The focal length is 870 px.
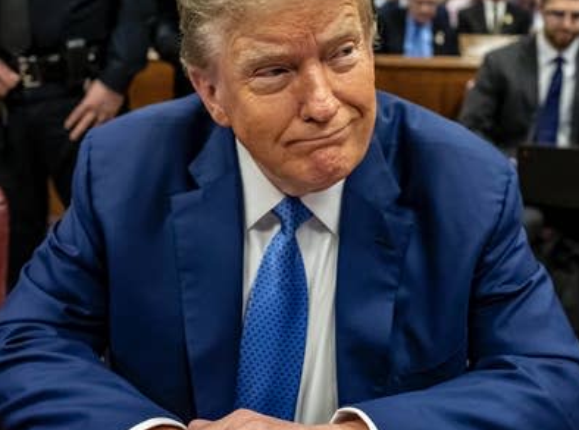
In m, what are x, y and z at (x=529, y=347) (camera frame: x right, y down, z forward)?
(0.32, 0.17, 1.17)

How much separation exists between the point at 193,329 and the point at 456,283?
368 mm

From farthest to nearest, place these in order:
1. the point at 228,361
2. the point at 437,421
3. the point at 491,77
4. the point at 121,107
the point at 491,77 → the point at 121,107 → the point at 228,361 → the point at 437,421

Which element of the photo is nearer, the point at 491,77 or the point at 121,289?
the point at 121,289

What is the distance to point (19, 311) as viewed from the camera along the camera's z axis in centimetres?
122

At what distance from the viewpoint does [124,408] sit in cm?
106

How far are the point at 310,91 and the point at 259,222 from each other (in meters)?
0.24

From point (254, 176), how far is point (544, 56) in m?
2.79

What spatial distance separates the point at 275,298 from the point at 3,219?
0.74m

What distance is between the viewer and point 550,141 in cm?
378

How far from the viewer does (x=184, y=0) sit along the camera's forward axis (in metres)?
1.15

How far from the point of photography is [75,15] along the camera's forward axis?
280cm

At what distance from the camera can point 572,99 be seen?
146 inches

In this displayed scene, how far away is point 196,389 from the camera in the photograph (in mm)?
1232

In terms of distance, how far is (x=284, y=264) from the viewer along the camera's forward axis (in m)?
1.22

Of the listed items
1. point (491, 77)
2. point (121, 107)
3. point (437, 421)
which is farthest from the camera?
point (491, 77)

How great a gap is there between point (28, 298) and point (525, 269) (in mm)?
704

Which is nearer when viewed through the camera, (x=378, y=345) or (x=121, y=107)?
(x=378, y=345)

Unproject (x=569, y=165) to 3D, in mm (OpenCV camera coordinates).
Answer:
(998, -180, 3154)

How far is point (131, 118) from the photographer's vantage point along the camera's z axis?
4.38 ft

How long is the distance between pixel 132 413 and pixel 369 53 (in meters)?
0.56

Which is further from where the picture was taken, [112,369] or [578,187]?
[578,187]

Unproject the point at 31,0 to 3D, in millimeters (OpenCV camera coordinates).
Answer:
(-829, -690, 2752)
